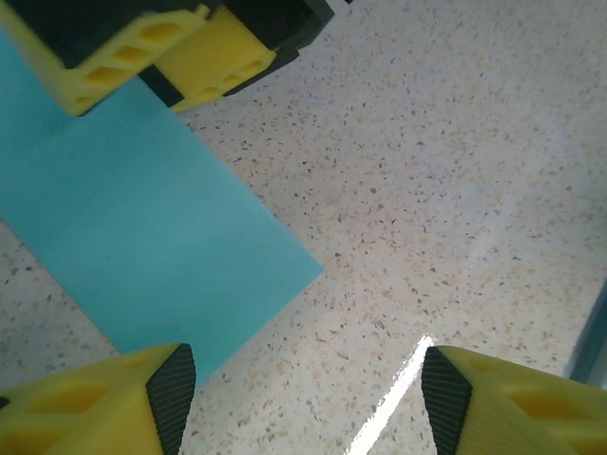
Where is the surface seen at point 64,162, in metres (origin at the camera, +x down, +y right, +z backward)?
(-0.032, -0.118, -0.180)

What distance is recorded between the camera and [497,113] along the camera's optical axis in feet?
0.86

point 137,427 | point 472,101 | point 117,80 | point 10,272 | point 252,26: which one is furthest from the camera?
point 472,101

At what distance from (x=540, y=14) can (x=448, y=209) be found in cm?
21.6

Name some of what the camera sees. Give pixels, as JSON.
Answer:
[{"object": "paper", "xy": [142, 237]}]

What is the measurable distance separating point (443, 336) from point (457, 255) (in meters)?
0.05

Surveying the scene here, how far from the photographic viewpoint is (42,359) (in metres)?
0.16

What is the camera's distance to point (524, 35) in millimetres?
296

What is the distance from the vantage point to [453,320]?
20.8 cm

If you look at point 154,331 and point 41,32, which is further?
point 154,331

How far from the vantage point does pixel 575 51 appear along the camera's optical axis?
0.999ft

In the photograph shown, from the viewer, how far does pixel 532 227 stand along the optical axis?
24.0cm

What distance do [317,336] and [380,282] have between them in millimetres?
47

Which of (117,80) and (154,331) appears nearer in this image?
(117,80)

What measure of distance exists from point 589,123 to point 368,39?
7.30 inches

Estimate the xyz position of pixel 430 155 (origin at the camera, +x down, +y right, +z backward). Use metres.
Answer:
(-0.046, 0.082, -0.238)

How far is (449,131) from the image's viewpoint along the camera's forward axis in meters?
0.25

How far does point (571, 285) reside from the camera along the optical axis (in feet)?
0.77
